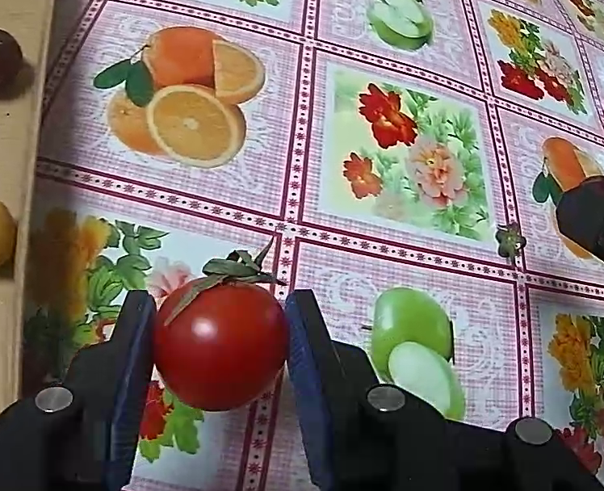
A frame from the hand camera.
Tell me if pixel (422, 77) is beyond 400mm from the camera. nope
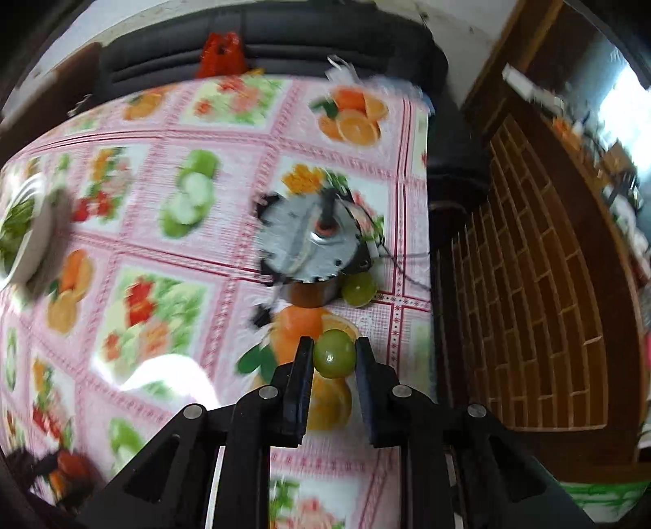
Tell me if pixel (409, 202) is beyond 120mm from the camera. yep
